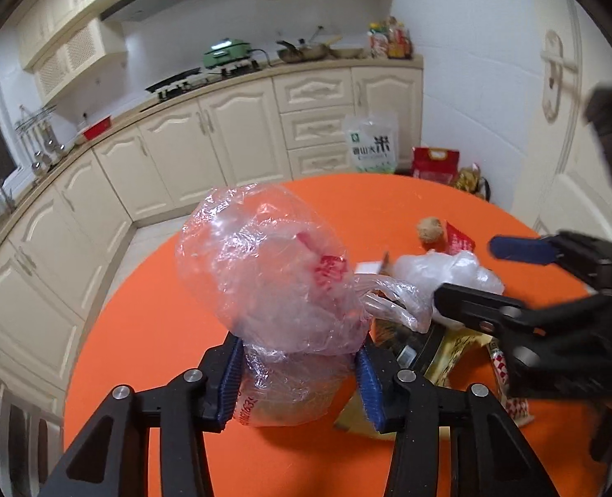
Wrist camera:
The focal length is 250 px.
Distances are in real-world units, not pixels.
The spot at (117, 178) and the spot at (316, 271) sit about one hundred eighty-six centimetres from each other.
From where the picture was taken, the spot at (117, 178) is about one hundred thirty-nine centimetres away.
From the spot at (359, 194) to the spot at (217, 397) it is thirty centimetres.
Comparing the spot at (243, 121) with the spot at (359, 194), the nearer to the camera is the spot at (359, 194).
